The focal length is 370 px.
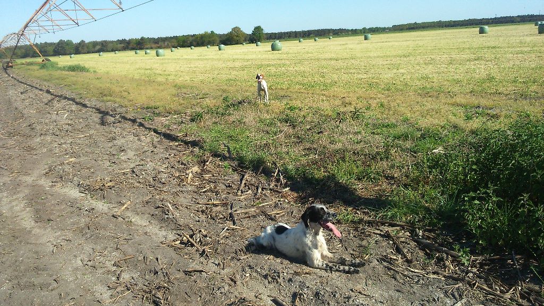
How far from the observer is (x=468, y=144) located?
748cm

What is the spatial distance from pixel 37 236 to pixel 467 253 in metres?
5.81

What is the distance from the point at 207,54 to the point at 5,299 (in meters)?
53.4

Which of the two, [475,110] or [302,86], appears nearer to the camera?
[475,110]

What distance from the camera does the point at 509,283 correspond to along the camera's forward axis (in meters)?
4.04

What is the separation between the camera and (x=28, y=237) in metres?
5.42

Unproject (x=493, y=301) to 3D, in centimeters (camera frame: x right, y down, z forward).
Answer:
(225, 151, 379)

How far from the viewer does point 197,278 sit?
4.34 meters

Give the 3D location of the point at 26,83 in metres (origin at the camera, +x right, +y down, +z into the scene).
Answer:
(-18.74, -5.33, 28.50)

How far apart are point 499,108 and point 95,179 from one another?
11.3m

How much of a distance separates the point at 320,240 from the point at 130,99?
14293mm

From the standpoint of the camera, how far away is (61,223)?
5.78 meters

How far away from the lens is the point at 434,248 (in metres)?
4.62

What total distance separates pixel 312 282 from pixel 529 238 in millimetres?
2577

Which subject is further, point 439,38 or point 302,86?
point 439,38

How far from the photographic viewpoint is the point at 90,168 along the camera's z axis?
821 centimetres

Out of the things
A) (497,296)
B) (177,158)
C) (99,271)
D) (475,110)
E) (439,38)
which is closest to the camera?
(497,296)

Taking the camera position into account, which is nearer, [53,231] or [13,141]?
[53,231]

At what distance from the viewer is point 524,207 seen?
15.4 feet

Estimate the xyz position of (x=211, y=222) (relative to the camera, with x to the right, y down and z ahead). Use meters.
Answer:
(-0.92, 1.06, 5.69)

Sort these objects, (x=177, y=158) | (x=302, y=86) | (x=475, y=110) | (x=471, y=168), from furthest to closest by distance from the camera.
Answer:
(x=302, y=86)
(x=475, y=110)
(x=177, y=158)
(x=471, y=168)

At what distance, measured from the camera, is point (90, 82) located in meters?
24.7

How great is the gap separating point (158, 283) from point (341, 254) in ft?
7.40
